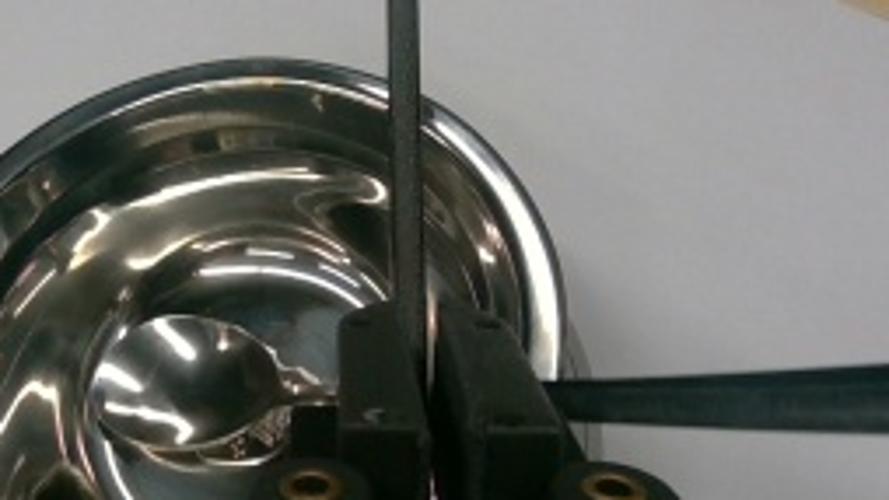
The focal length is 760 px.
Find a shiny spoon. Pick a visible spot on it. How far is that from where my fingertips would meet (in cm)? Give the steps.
Where the fingertips would meet: at (402, 351), depth ≈ 11.2 cm
Shiny spoon: at (197, 396), depth ≈ 18.4 cm
Ahead = object depth - fingertip depth = 18.4 - 11.2 = 7.2 cm
Right of the fingertips ≈ -4.4 cm
Down from the fingertips ≈ 1.5 cm
Total distance = √(ahead² + right² + down²) = √(7.2² + (-4.4)² + 1.5²) = 8.6 cm
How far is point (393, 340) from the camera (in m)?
0.093
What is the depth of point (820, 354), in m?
0.183
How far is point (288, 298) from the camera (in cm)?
19.3
